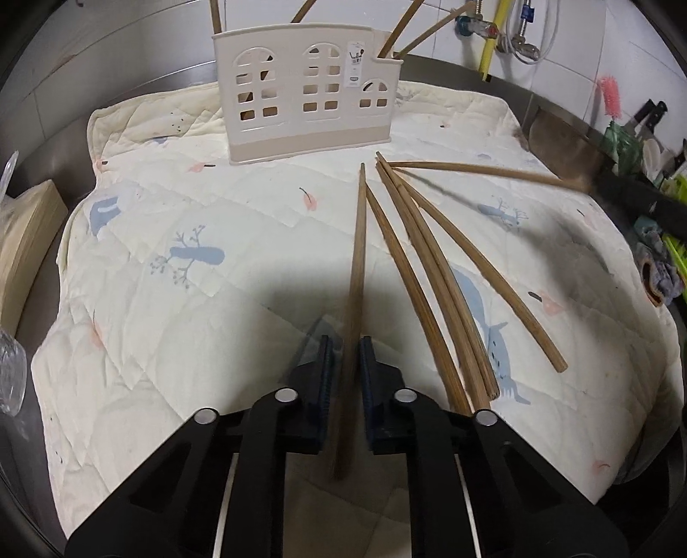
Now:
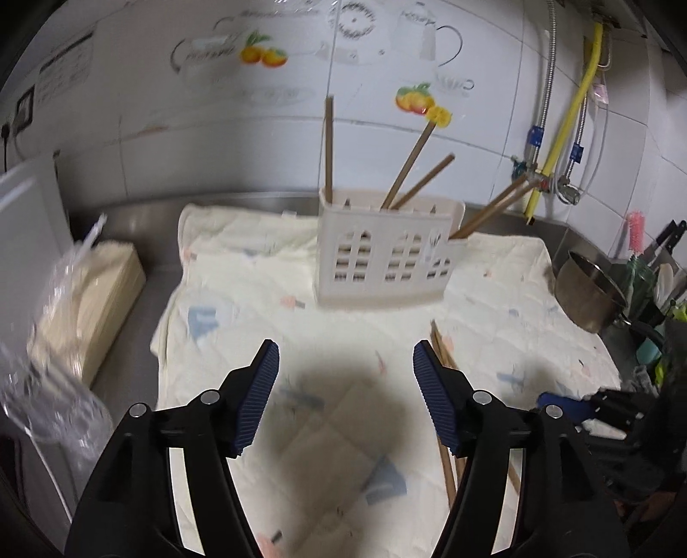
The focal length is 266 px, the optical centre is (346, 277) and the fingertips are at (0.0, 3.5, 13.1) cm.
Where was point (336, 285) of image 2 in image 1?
[245, 127]
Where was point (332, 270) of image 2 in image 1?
[235, 110]
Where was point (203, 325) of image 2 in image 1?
[103, 214]
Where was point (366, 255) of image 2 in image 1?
[272, 82]
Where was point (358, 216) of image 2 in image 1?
[251, 34]
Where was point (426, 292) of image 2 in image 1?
[365, 129]
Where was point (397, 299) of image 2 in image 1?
[328, 136]
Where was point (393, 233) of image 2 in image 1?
[299, 49]
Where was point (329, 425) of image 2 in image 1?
[230, 282]
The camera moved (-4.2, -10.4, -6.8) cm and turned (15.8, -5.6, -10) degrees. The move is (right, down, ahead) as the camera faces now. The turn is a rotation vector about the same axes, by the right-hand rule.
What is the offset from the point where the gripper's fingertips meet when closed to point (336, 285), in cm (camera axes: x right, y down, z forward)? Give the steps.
In image 1: (245, 127)
Lens distortion: too large to triangulate
Estimated depth ≈ 32.3 cm
Right of the camera = (x - centre x) * depth / focal length = (336 - 346) * 32.3 / 266 = -1.2 cm
Down from the camera = (y - centre y) * depth / focal length = (285 - 277) * 32.3 / 266 = 1.0 cm
From the fingertips = (right, down, depth) - fingertips = (-1.2, 1.0, 32.3) - (0.0, 3.5, 13.1) = (-1.2, -2.5, 19.2) cm
Between the fingers? no
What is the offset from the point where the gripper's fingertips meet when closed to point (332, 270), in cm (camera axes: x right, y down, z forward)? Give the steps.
In image 1: (235, 110)
Lens distortion: too large to triangulate
Estimated depth ≈ 30.9 cm
Right of the camera = (x - centre x) * depth / focal length = (332 - 346) * 30.9 / 266 = -1.6 cm
Down from the camera = (y - centre y) * depth / focal length = (270 - 277) * 30.9 / 266 = -0.8 cm
From the fingertips = (right, down, depth) - fingertips = (-1.6, -0.8, 30.9) - (0.0, 3.5, 13.1) = (-1.6, -4.3, 17.8) cm
Between the fingers? no
